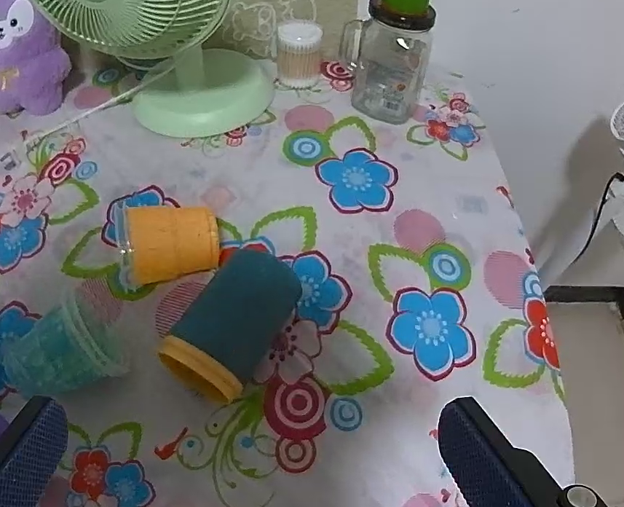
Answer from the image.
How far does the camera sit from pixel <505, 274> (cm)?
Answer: 40.9
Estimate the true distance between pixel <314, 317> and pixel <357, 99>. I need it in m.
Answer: 0.281
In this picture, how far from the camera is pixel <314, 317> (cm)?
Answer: 36.8
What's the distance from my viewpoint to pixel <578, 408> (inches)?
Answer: 42.5
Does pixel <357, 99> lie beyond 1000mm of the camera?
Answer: no
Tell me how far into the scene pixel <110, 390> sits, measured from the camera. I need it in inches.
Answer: 12.5
